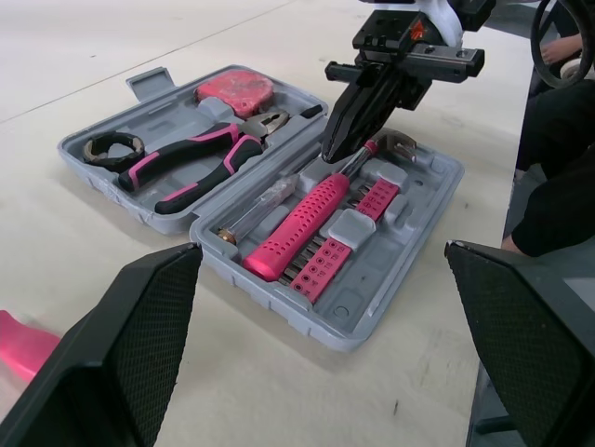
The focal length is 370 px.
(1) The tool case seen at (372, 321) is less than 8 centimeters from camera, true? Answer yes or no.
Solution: no
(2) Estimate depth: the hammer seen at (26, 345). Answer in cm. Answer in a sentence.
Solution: The distance between the lens and the hammer seen at (26, 345) is 16 centimeters.
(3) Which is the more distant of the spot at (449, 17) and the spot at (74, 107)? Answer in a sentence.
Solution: Of the spot at (449, 17) and the spot at (74, 107), the one farther from the camera is the spot at (74, 107).
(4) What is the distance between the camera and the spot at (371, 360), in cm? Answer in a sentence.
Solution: In camera coordinates, the spot at (371, 360) has a depth of 19 centimeters.
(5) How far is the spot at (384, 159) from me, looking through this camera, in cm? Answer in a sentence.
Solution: In camera coordinates, the spot at (384, 159) has a depth of 30 centimeters.
